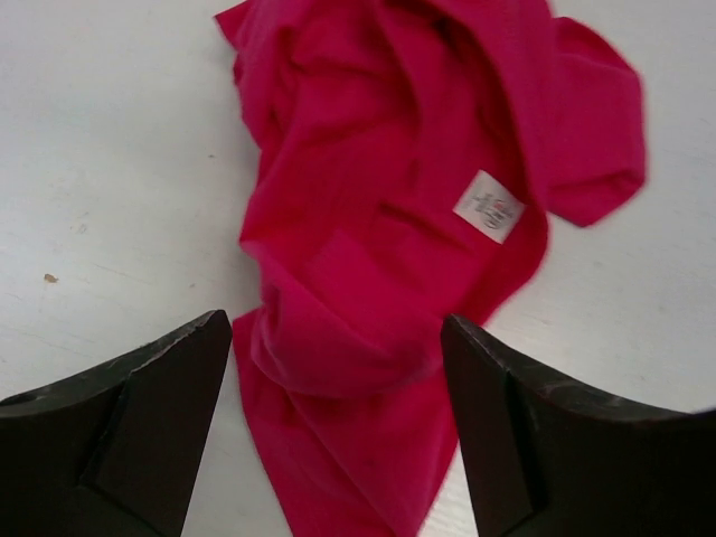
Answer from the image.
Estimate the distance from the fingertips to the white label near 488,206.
~11.6 centimetres
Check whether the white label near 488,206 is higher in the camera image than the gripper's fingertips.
yes
